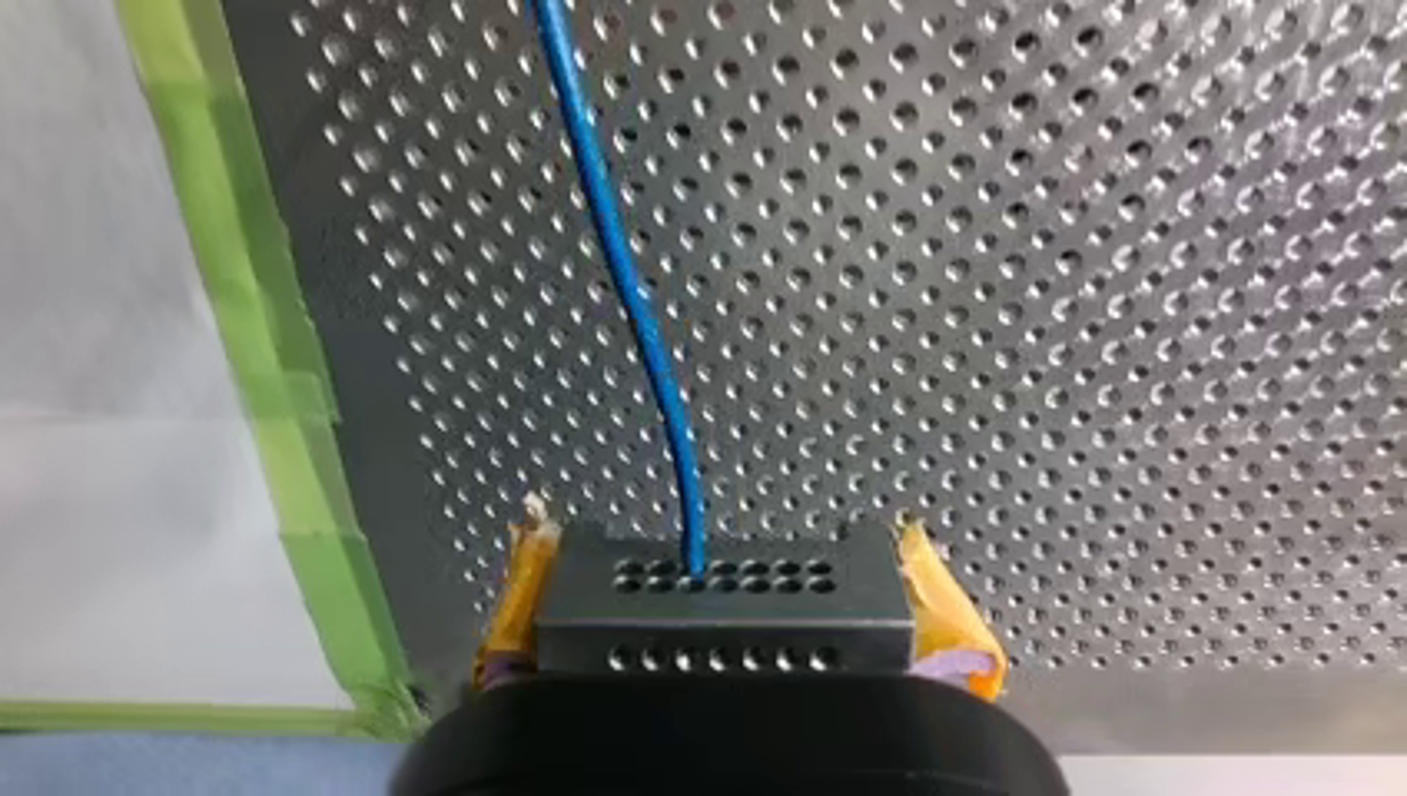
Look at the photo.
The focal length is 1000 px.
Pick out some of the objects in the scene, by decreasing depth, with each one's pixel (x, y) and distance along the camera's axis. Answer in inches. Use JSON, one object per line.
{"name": "white paper sheet", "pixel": [141, 548], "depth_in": 20.2}
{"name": "perforated metal sheet", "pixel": [1110, 296], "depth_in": 15.0}
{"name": "green tape", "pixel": [187, 67], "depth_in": 14.5}

